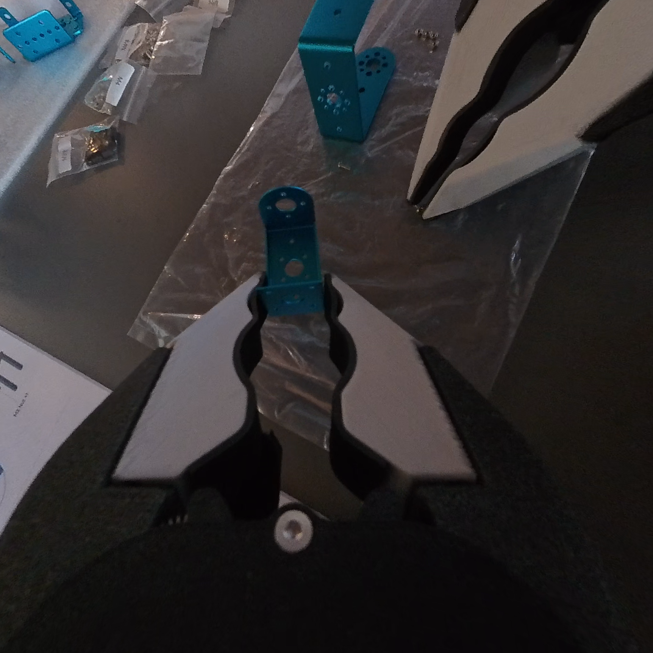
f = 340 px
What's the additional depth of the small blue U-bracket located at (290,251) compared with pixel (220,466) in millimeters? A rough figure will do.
80
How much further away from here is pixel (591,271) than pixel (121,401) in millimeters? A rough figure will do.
78
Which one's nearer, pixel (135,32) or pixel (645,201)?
pixel (645,201)
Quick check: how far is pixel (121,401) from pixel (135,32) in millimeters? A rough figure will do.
310
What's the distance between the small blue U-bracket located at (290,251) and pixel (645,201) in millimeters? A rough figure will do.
153
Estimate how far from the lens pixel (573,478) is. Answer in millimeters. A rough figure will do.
138
